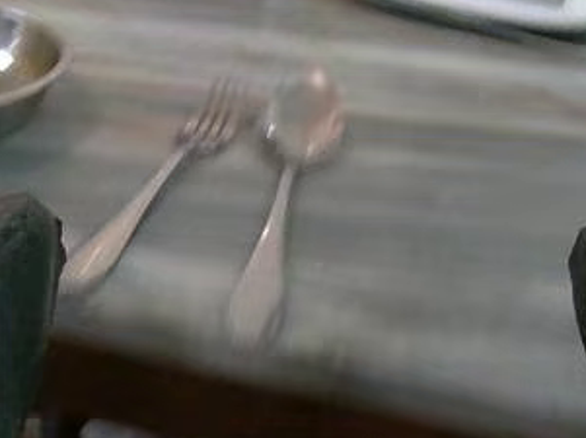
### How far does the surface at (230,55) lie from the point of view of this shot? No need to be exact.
48 cm

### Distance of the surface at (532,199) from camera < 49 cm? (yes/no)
Yes

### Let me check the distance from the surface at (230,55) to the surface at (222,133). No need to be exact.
12 cm

